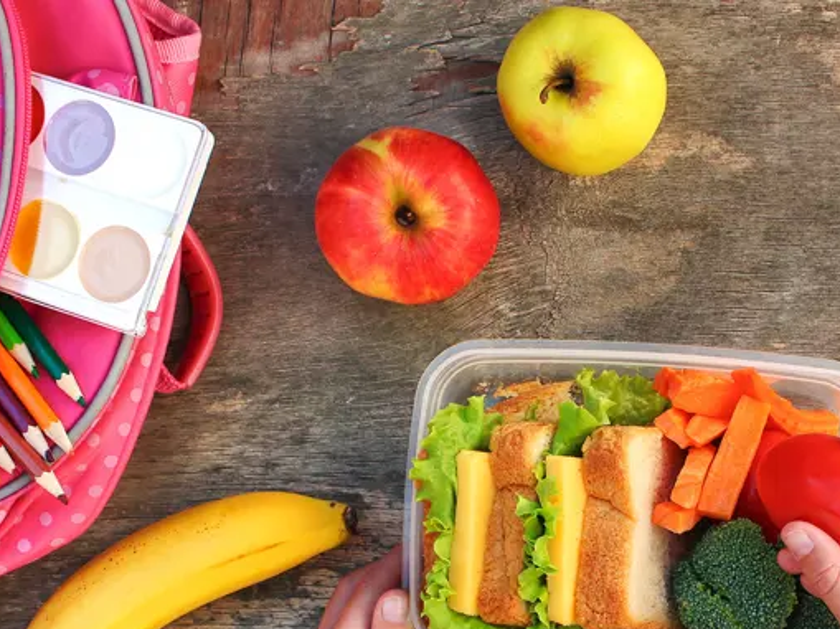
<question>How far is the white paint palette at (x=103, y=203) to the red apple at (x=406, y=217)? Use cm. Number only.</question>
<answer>11.4</answer>
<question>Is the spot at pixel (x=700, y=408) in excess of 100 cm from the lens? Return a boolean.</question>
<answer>false</answer>
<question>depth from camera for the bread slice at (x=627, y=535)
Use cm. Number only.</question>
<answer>41.1</answer>
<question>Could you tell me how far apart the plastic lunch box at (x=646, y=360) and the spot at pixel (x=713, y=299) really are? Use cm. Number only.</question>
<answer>5.7</answer>
